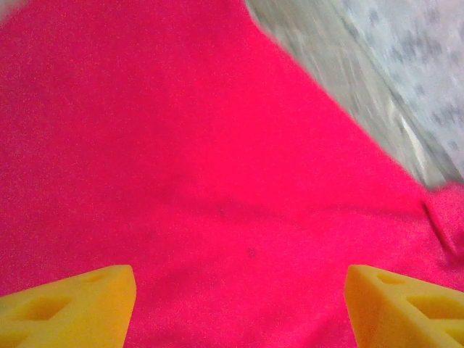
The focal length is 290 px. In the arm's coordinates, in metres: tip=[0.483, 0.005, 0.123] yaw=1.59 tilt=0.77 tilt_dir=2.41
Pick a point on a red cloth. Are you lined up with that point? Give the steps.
Red cloth: at (172, 148)
Going straight down, the gripper lands at: (150, 243)
Gap right in the image: about 0.013 m
Gap up in the image: about 0.061 m
Image right, in the arm's axes = (cos(yaw), sin(yaw)) = (cos(1.59), sin(1.59)) = (-0.019, 1.000)
Image up, in the arm's axes = (-sin(yaw), cos(yaw)) = (-1.000, -0.019)
Move = gap right * image right + gap up * image up = 0.013 * (-0.019, 1.000) + 0.061 * (-1.000, -0.019) = (-0.061, 0.012) m
Target = tip + move = (0.483, 0.005) + (-0.061, 0.012) = (0.422, 0.017) m
Distance to move = sqrt((-0.061)^2 + 0.012^2) = 0.062 m
Lined up (within 0.02 m)? 0.062 >= 0.02, so no
